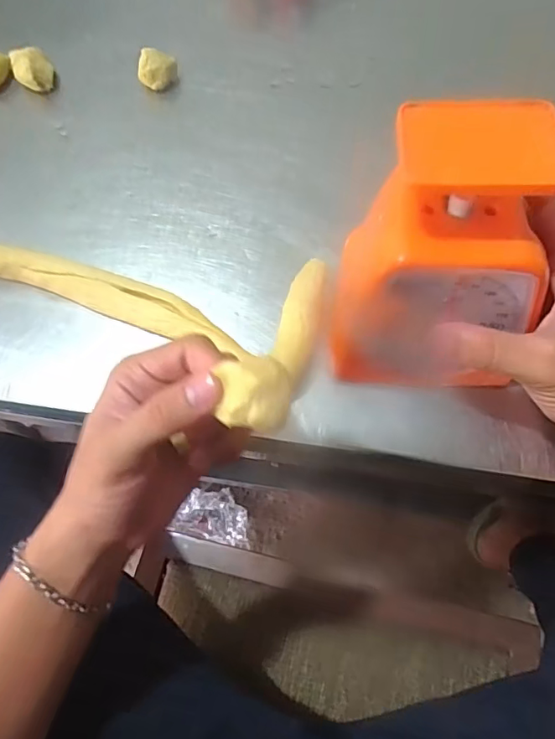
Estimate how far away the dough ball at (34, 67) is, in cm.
48.5
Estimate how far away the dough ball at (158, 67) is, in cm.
47.9
